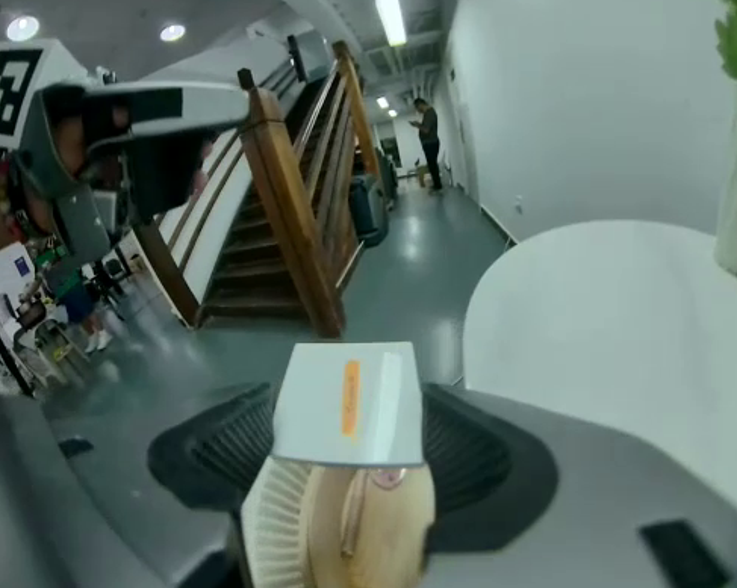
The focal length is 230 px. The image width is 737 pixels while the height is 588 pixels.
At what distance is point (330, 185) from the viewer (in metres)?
1.427

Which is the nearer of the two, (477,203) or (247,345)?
(247,345)

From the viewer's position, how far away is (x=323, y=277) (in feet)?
3.650

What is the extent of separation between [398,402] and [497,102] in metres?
2.052

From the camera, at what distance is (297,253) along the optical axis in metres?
1.025

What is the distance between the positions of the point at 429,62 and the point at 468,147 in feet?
5.537

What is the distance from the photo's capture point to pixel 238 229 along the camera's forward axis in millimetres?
1938

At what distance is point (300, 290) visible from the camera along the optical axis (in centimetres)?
116.4

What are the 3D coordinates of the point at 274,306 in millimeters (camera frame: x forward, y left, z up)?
(1499, 643, -91)

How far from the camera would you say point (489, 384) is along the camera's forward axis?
0.130 metres

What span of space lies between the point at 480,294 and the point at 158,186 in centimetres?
27.5

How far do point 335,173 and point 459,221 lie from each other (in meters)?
1.553

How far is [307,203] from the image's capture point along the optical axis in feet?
3.246

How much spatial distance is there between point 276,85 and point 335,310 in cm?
378.6

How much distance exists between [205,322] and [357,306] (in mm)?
1409

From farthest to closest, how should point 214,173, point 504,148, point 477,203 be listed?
1. point 477,203
2. point 214,173
3. point 504,148

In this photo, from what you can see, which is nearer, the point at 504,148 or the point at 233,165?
the point at 504,148

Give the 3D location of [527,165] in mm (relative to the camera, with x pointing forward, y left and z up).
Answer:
(1116, -978, 747)

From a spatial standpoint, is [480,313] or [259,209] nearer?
[480,313]

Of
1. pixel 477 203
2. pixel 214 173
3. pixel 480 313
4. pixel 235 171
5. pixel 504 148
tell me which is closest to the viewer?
pixel 480 313

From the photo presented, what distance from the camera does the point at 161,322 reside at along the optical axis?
1.915 m

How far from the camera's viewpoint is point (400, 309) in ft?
4.684

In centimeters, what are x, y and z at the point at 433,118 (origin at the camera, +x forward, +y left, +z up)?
(286.0, -104.6, 263.9)
